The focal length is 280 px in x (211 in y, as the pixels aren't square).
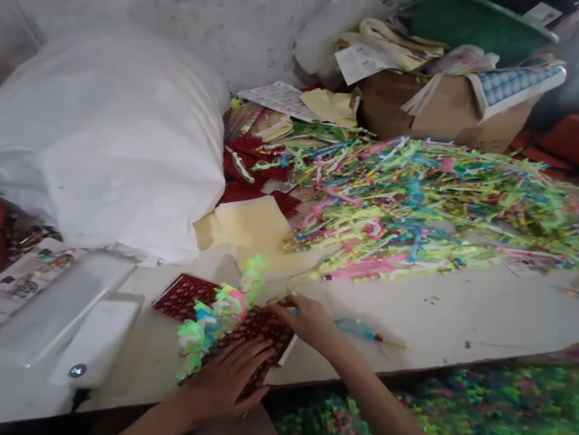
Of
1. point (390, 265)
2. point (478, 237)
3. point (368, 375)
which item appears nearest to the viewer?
point (368, 375)

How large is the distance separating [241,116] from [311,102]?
9.98 inches

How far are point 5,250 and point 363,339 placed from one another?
70.5 cm

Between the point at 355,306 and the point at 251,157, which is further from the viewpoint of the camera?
the point at 251,157

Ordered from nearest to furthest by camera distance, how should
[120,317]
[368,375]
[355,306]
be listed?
1. [368,375]
2. [120,317]
3. [355,306]

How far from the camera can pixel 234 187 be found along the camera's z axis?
764 mm

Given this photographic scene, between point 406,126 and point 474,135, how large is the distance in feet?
0.635

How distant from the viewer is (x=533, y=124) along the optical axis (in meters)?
1.208

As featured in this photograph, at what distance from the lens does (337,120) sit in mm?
955

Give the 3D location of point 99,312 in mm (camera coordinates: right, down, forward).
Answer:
(-303, 201, 422)

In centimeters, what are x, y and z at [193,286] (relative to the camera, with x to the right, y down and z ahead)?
(-18.1, 17.0, 51.3)

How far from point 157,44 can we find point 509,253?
1.081 m

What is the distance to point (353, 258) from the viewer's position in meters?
0.588

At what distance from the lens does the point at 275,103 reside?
95.6cm

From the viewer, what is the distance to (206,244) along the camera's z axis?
1.978 feet

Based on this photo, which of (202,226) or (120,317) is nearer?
(120,317)

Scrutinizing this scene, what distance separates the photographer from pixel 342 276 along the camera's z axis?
1.861ft

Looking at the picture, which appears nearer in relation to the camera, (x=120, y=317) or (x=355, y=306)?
(x=120, y=317)

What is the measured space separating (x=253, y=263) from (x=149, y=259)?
11.02 inches

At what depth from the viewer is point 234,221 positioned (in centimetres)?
66.2

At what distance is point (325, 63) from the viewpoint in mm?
936

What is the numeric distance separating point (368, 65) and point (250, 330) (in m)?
0.846

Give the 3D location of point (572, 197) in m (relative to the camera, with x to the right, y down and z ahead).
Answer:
(0.699, -0.064, 0.773)
